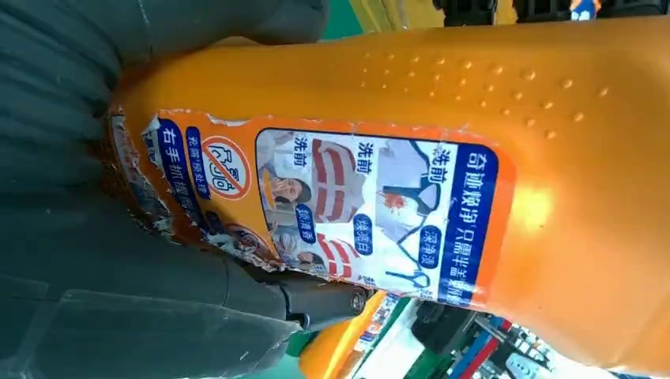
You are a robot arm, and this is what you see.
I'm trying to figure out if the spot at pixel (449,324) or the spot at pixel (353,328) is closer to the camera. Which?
the spot at pixel (353,328)
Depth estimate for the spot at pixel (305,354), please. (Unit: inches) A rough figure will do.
18 in
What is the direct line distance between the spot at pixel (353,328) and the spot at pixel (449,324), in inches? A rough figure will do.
18 in
